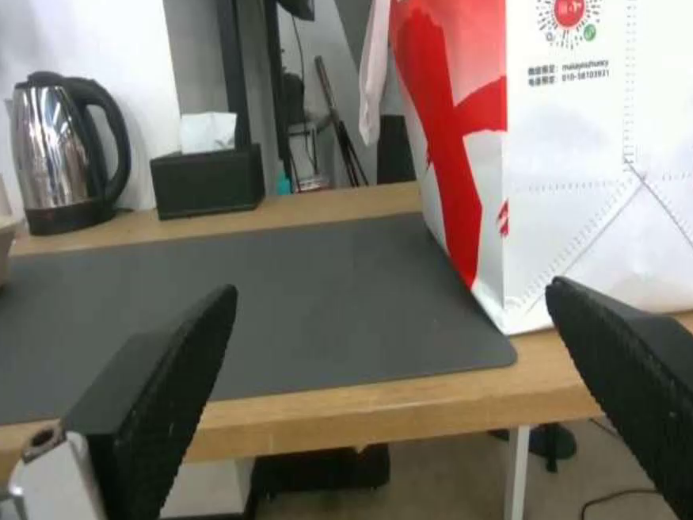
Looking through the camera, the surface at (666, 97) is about 0.26 metres away.
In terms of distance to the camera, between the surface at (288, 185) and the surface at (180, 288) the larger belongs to the surface at (288, 185).
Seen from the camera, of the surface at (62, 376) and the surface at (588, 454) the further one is the surface at (588, 454).
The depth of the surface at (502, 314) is 0.31 metres.
